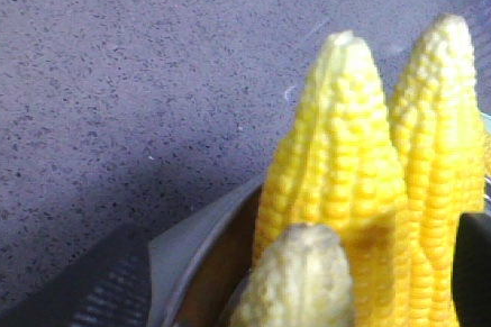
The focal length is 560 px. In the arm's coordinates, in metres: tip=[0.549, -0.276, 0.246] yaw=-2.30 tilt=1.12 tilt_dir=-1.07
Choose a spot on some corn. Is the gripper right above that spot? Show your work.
Corn: pixel (334, 175)
Spot straight below the gripper: (302, 254)
Gap right in the picture: about 0.008 m
Gap up in the picture: about 0.022 m
Picture right, in the arm's axes = (cos(yaw), sin(yaw)) = (cos(-2.30), sin(-2.30)) = (-0.666, -0.746)
Picture up, in the arm's axes = (-sin(yaw), cos(yaw)) = (0.746, -0.666)
Move = gap right * picture right + gap up * picture up = 0.008 * (-0.666, -0.746) + 0.022 * (0.746, -0.666) = (0.011, -0.021) m
Target = tip + move = (0.549, -0.276) + (0.011, -0.021) = (0.560, -0.297) m
Distance to move = sqrt(0.011^2 + (-0.021)^2) = 0.024 m
Lined up (within 0.02 m)? 0.024 >= 0.02, so no
